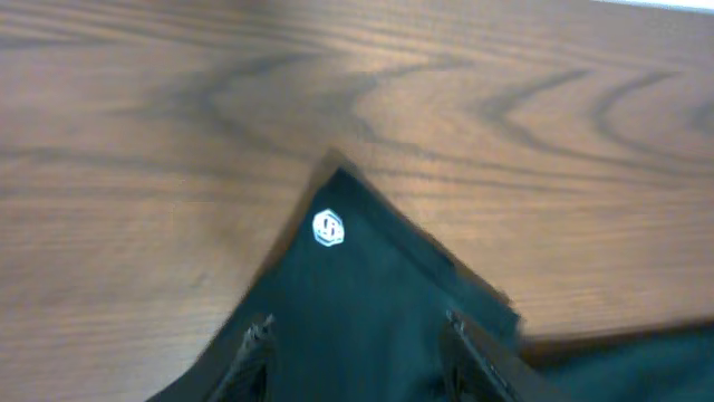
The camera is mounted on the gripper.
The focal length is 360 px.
Is 15cm forward too short, in the sense that the gripper's fingertips would stop short of the fabric near [355, 295]? (yes/no) No
Right or left — which way should the gripper go to back away from the logo? Right
To bring the logo over to the fabric near [355, 295], does the robot need to move it down or up in the image? Down
